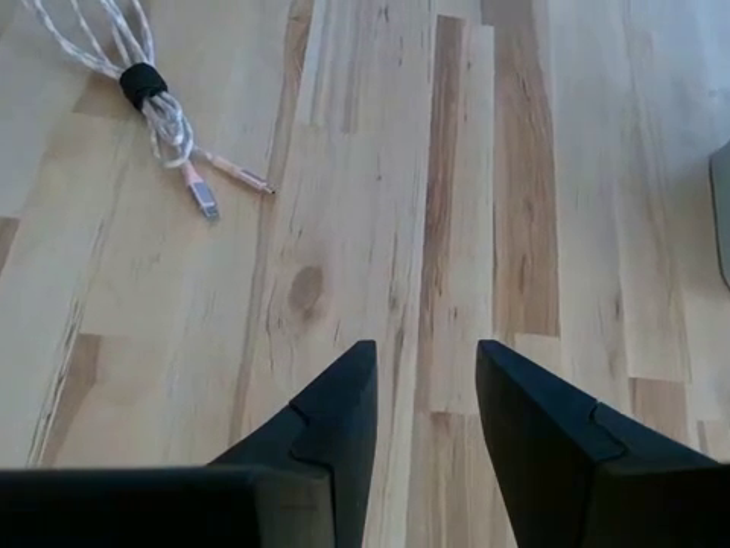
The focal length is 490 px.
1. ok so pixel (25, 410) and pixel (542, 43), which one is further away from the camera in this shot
pixel (542, 43)
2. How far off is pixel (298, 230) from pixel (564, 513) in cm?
around 24.1 cm
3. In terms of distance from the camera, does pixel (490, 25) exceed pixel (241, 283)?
yes
